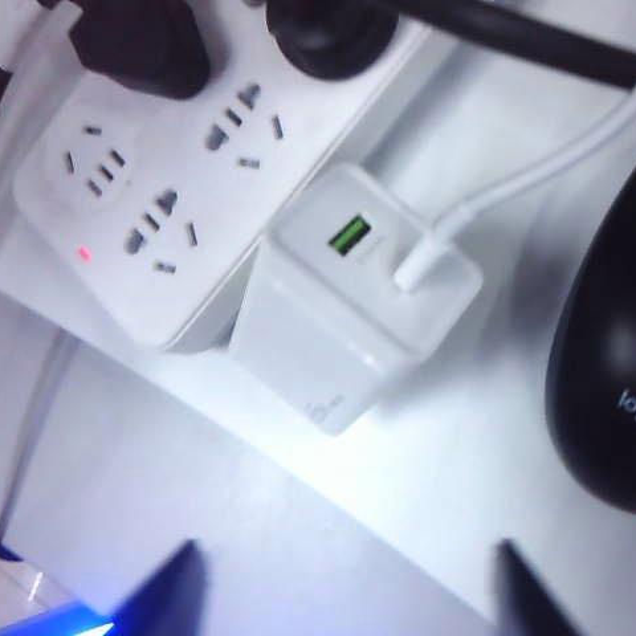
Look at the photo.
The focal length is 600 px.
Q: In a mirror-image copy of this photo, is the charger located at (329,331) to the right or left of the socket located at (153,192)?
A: Left.
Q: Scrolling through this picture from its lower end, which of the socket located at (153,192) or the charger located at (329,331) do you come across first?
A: The charger.
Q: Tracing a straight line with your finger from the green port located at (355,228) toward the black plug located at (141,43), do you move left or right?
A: Left.
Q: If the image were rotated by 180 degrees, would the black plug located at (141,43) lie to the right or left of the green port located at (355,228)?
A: Right.
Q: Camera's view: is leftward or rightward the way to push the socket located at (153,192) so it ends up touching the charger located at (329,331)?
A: Rightward.
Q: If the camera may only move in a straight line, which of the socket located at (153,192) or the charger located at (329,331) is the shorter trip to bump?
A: The charger.
